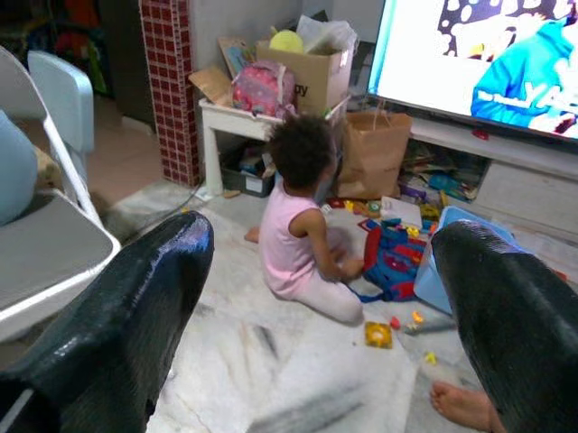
<question>So how far is pixel x=357, y=413 from pixel x=300, y=336 in centimeters?</question>
<answer>24.0cm.</answer>
<question>is pixel x=418, y=219 more distant from the lens than pixel x=538, y=269
True or false?</question>
<answer>True.</answer>
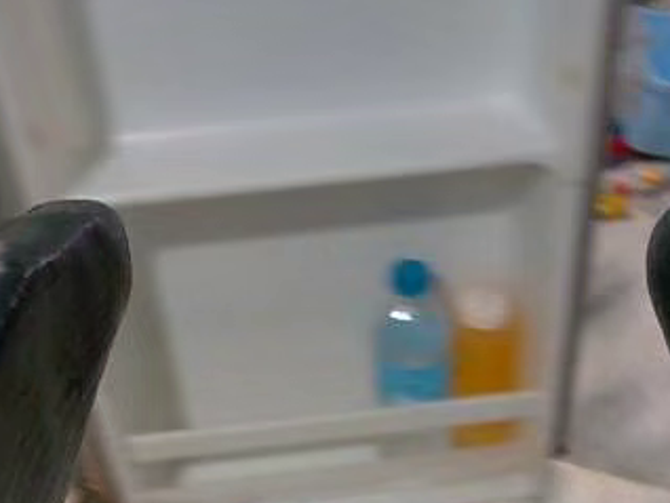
<question>So how far is pixel x=405, y=127 from pixel x=475, y=278 in centimeters?</question>
<answer>14.7cm.</answer>
<question>is pixel x=378, y=495 more distant from the lens than pixel x=112, y=148
True or false?</question>
<answer>True.</answer>
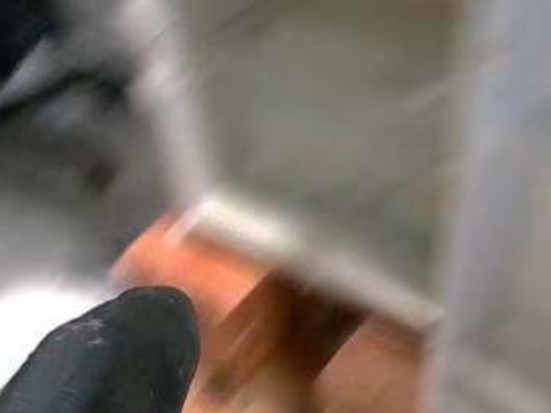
<question>So how far is pixel x=237, y=342 from pixel x=182, y=376 in centimeters?</question>
<answer>82.1cm.</answer>
<question>is pixel x=183, y=120 more distant from the lens than pixel x=182, y=376
True or false?</question>
<answer>True.</answer>
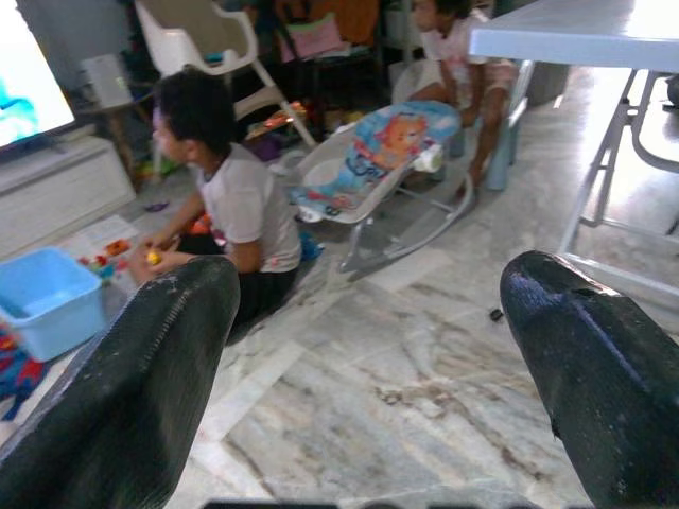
<question>So how far is pixel x=59, y=317 from pixel x=543, y=352 in centimeters?</question>
<answer>133.3cm.</answer>
<question>is pixel x=317, y=306 more distant from the lens than pixel x=543, y=352
True or false?</question>
<answer>True.</answer>
